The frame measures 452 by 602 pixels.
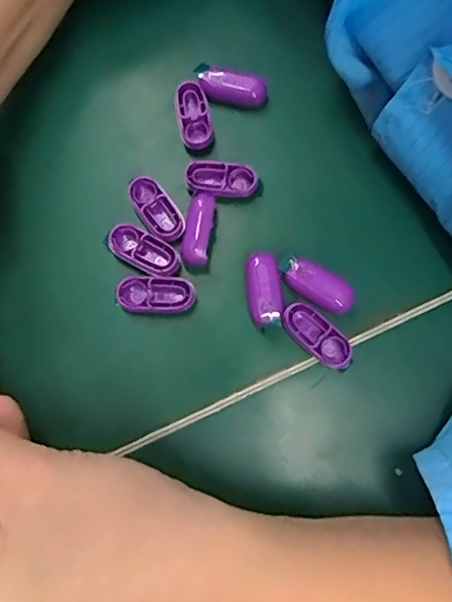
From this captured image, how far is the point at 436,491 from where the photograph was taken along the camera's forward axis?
0.187 m

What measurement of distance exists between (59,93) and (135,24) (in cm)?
5.6

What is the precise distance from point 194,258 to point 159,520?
11.1cm

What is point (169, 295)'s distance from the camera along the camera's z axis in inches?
9.48

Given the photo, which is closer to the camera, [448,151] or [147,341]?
[448,151]

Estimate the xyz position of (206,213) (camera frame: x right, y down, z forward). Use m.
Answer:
(-0.009, -0.041, 0.243)

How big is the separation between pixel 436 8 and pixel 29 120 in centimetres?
19.1

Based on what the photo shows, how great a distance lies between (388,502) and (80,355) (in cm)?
15.1

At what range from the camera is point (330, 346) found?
236 millimetres

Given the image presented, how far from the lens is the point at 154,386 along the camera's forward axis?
0.265 meters

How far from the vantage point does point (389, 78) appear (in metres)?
0.221

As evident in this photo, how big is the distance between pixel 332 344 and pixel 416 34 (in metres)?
0.134

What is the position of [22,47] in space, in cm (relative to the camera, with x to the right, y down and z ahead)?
(-9.2, -11.5, 23.4)

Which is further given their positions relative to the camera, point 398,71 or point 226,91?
point 226,91

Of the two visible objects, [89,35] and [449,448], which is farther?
[89,35]

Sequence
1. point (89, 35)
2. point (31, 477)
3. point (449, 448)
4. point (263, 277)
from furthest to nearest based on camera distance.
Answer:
1. point (89, 35)
2. point (263, 277)
3. point (449, 448)
4. point (31, 477)

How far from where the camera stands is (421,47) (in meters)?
0.204

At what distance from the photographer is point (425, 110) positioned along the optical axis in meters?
0.213

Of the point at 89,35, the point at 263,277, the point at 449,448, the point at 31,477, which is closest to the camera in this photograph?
the point at 31,477

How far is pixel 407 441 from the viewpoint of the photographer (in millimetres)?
241

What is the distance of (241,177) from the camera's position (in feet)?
0.825

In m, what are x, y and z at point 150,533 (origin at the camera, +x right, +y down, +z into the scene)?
(-0.022, 0.067, 0.169)

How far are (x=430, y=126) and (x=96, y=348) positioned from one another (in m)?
0.183
